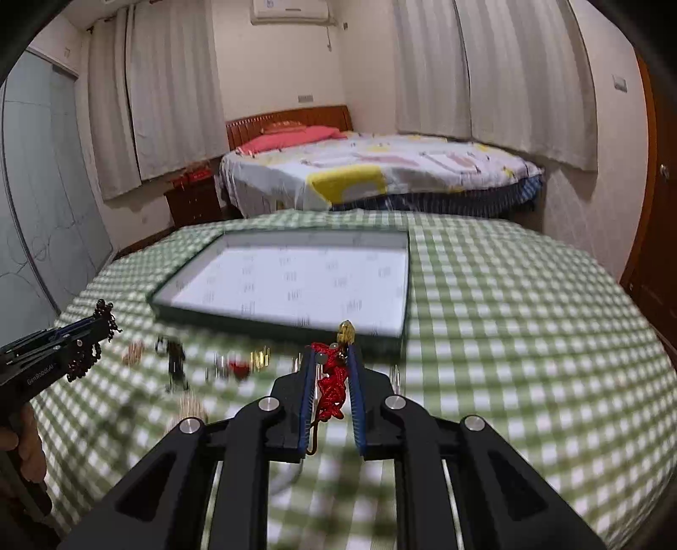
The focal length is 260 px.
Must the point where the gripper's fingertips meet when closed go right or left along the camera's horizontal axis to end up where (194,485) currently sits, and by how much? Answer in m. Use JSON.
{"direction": "left", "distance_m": 0.034}

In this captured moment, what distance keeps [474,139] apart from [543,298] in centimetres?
166.7

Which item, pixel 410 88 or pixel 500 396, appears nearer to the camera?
pixel 500 396

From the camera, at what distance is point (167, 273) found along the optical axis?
42.9cm

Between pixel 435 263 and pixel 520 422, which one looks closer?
pixel 520 422

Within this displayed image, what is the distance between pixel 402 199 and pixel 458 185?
282mm

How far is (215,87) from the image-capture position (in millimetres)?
1670

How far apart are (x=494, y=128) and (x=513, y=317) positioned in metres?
1.597

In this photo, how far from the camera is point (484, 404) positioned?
0.169 meters

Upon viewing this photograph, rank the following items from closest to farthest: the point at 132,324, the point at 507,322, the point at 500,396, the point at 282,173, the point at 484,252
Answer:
the point at 500,396 < the point at 507,322 < the point at 132,324 < the point at 484,252 < the point at 282,173

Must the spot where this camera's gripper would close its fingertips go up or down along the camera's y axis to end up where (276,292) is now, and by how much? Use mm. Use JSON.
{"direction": "up", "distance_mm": 34}

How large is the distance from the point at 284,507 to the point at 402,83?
2411 mm

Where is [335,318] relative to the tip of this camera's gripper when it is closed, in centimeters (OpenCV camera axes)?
(0.5, -0.7, 14.7)

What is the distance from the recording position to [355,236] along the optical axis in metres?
0.389

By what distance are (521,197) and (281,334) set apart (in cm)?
140.7

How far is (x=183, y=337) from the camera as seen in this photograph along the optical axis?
0.278 meters

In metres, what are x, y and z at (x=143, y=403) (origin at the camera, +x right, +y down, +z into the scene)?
(-0.193, 0.117, 0.198)

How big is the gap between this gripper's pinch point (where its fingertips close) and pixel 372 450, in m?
0.070

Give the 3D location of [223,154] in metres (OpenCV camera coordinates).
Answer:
(-1.007, -1.286, 2.072)

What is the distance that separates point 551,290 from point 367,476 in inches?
13.02

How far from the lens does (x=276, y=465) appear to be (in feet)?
0.504

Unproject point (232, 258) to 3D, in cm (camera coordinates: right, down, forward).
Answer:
(-16.8, -5.5, 42.8)

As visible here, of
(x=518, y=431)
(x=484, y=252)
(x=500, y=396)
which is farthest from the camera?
(x=484, y=252)

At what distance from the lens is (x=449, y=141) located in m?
1.490

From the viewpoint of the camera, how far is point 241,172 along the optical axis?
4.446 feet

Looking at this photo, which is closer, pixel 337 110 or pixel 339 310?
pixel 339 310

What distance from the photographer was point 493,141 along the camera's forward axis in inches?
46.94
